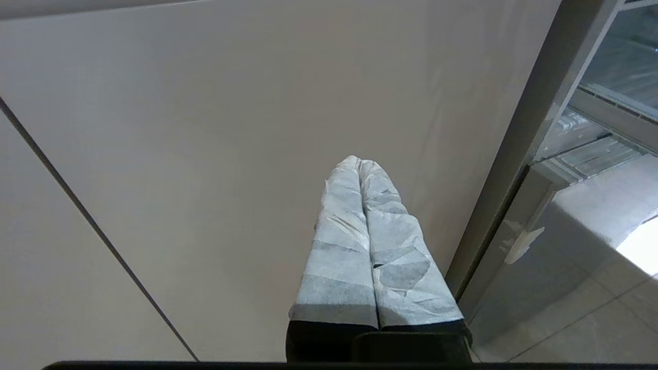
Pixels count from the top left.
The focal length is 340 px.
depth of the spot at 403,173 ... 40 cm
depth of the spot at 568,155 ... 47 cm
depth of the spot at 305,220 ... 39 cm
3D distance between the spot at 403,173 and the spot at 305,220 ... 13 cm
